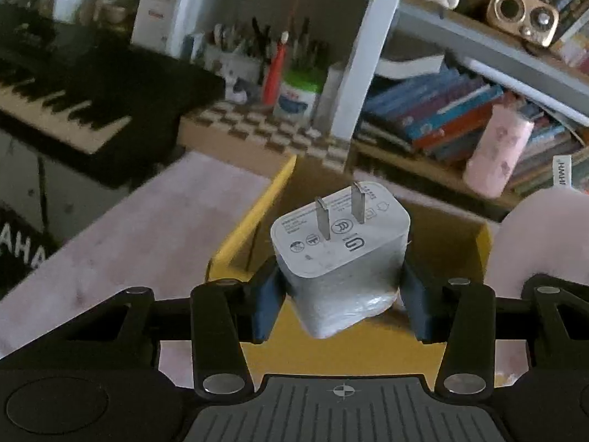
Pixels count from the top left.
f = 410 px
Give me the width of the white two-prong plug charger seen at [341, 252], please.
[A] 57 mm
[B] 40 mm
B

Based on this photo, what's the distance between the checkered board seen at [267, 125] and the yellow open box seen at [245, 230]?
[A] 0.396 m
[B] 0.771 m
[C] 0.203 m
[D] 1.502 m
A

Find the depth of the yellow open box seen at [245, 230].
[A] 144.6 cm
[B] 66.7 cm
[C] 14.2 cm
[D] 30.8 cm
D

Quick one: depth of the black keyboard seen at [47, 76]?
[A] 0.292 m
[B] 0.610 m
B

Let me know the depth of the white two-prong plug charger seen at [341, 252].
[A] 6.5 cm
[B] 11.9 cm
B

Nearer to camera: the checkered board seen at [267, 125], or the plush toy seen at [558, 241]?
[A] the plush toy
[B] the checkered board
A

